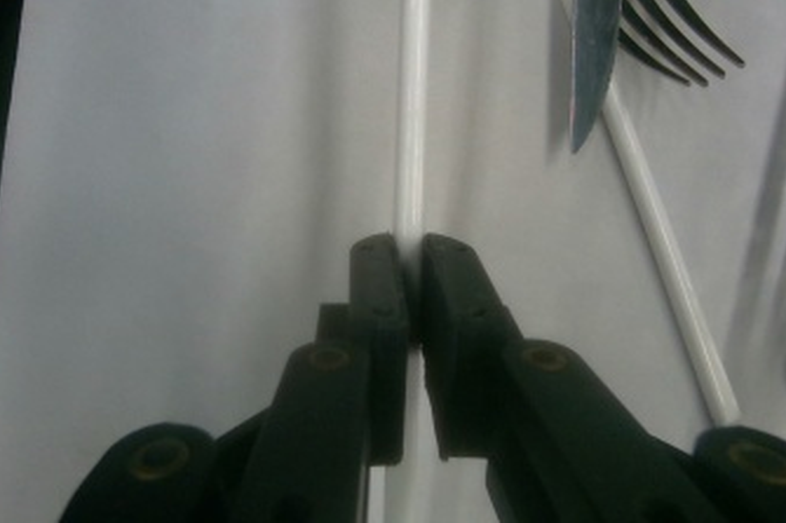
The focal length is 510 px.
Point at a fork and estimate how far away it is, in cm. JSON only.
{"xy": [655, 52], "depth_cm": 15.0}
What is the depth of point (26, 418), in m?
0.144
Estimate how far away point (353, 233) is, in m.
0.147
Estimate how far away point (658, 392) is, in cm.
15.9
